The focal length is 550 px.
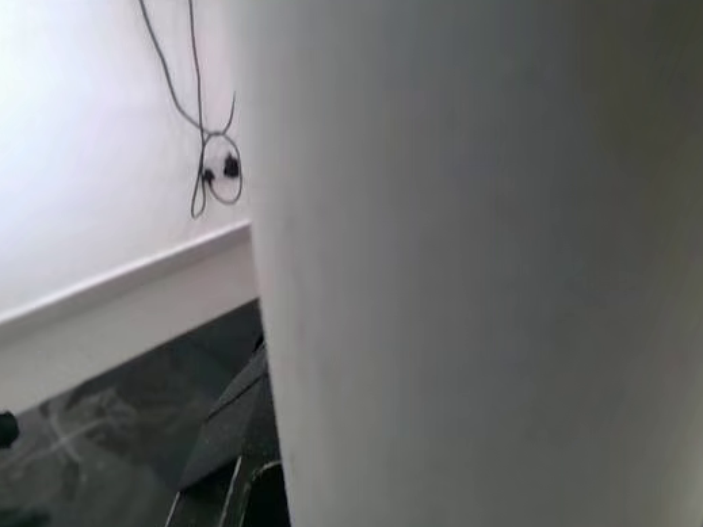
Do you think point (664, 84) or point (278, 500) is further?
point (278, 500)

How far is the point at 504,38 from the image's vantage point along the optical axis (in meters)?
0.038

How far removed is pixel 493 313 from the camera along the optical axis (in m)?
0.046

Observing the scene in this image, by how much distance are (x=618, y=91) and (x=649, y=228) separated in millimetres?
11

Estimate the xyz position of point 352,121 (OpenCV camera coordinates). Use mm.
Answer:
(0, -11, 44)

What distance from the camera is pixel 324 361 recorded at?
55mm

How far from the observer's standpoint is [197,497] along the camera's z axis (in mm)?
65

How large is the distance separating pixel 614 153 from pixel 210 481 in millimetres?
56

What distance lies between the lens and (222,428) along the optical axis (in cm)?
7.3

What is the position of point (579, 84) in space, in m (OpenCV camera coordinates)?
(0.016, -0.013, 0.038)

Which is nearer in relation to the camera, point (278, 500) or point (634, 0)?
point (634, 0)

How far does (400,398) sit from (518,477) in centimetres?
1.4

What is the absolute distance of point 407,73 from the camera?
41mm

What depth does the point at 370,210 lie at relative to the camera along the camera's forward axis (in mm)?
46

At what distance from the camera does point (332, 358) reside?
0.054m

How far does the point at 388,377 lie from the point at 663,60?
0.035m

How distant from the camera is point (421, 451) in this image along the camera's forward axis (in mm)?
54

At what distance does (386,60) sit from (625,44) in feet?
0.056

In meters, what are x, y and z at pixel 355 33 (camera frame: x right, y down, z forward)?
(0.000, -0.018, 0.042)
